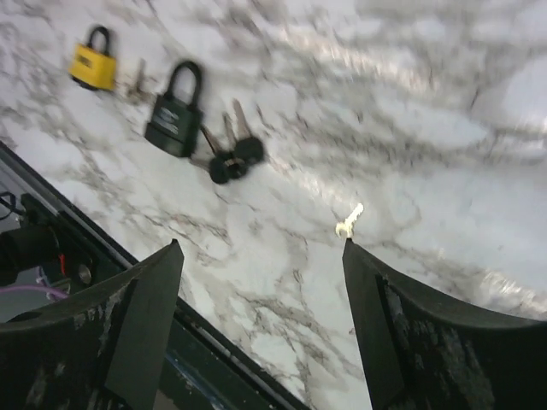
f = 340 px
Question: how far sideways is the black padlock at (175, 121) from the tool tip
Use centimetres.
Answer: Left 8.8 cm

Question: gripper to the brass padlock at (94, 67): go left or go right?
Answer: Left

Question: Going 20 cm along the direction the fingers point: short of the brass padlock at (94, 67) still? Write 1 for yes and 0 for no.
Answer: 1

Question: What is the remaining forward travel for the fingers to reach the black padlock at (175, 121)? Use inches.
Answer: 7.4 in

